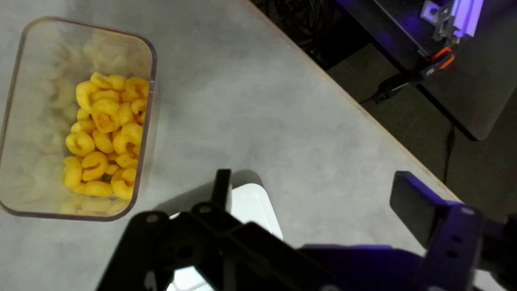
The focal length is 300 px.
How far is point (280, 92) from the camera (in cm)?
43.8
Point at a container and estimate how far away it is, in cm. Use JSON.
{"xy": [69, 49], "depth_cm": 31.3}
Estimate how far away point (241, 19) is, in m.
0.432
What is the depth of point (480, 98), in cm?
57.5
